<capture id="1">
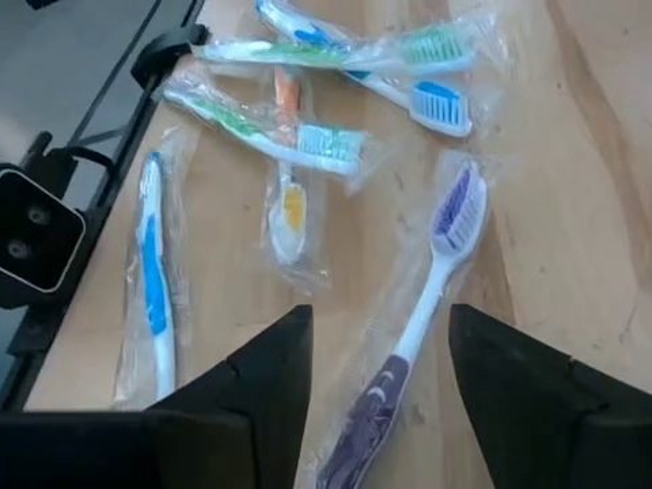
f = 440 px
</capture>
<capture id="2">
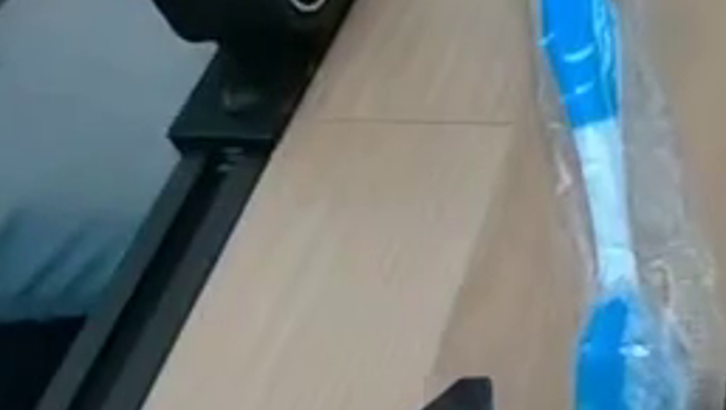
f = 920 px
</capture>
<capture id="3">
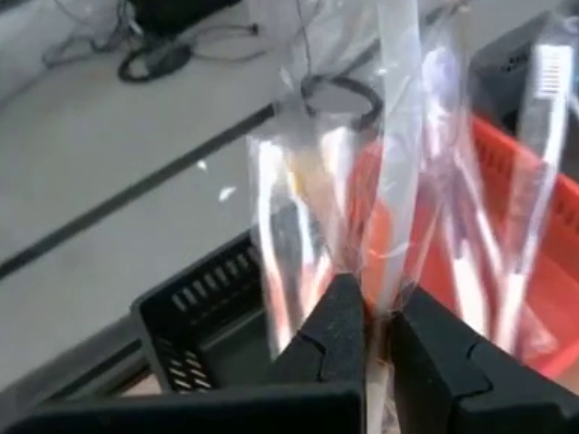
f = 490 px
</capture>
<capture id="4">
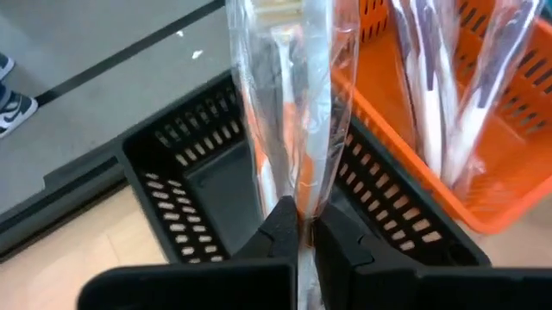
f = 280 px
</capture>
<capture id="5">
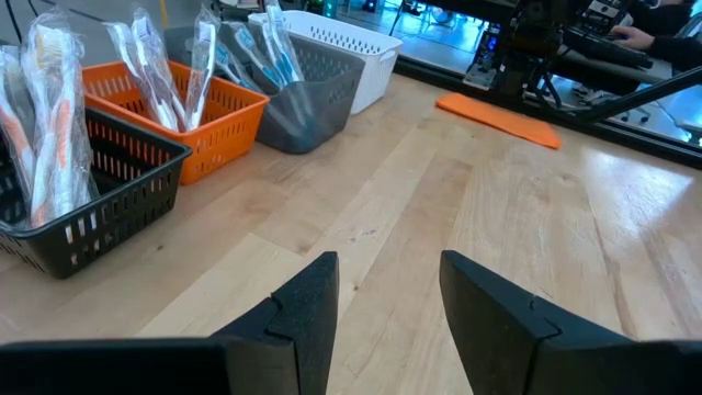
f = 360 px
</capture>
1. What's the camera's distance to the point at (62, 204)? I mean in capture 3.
About 169.6 cm from the camera.
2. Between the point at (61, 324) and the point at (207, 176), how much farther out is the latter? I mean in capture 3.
by 21.1 cm
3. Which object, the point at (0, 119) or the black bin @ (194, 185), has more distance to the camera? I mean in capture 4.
The point at (0, 119) is farther.
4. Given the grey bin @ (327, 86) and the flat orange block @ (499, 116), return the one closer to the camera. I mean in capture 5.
The grey bin.
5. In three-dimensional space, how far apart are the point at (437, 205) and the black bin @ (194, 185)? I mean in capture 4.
Close to 14.1 cm.
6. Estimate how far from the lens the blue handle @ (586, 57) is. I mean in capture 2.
It's roughly 14.6 cm from the lens.
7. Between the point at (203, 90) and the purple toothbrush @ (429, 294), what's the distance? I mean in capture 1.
My estimate is 19.9 cm.
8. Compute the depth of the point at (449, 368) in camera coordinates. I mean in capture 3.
Close to 6.4 cm.
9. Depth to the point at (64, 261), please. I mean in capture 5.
Looks like 20.4 cm.
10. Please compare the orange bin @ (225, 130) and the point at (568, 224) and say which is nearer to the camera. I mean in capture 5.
Looks like the orange bin @ (225, 130).
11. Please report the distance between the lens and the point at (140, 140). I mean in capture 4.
Its depth is about 15.0 cm.
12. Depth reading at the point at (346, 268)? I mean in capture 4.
Looks like 6.1 cm.
